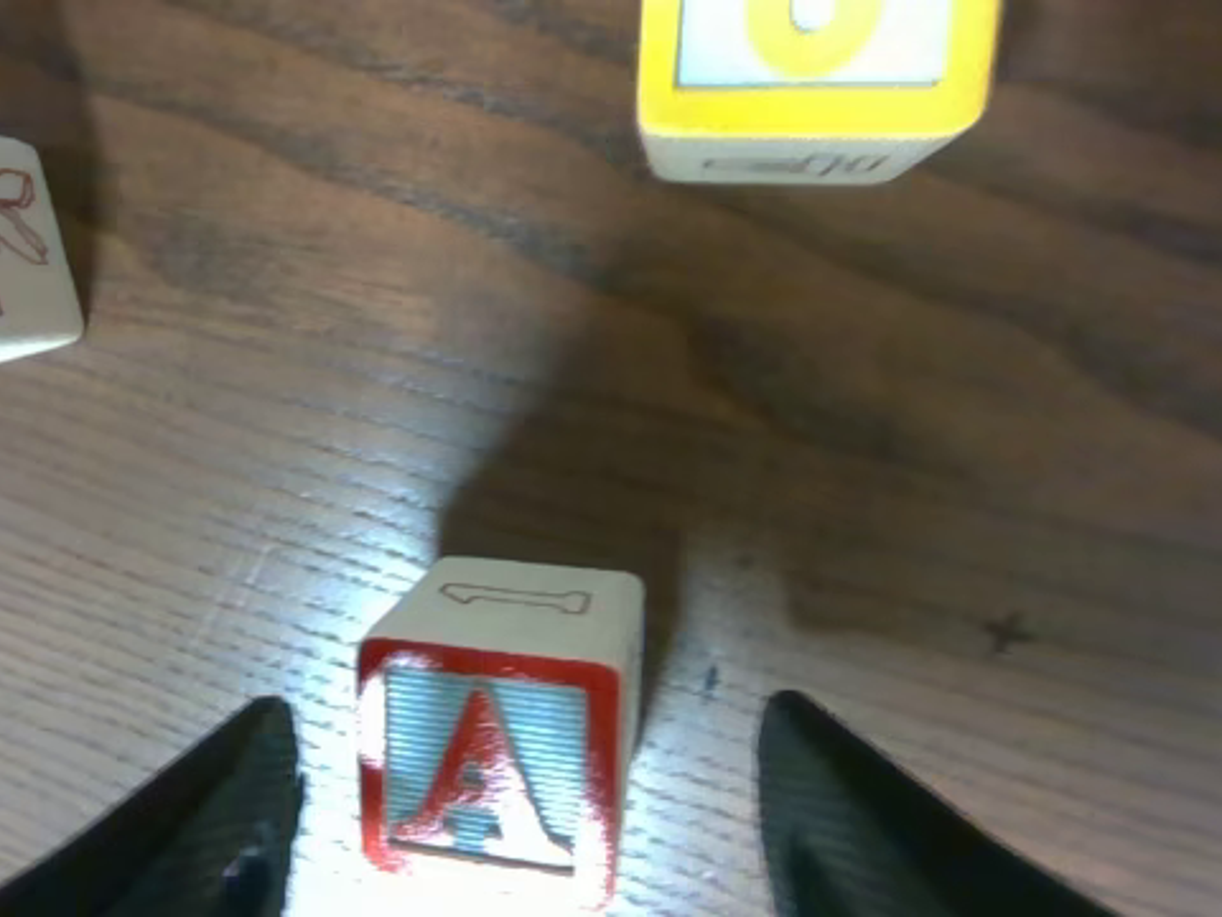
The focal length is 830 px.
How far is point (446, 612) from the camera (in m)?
0.097
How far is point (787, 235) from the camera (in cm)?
10.3
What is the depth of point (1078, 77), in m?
0.094
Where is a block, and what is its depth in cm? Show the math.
Location: (798, 90)
Edges: (640, 92), (986, 92)
Size in pixels = 986 - 640 = 346 px
Real size: about 2.9 cm
Depth = focal length * real size / size in pixels = 830 * 2.9 / 346 = 7.0 cm
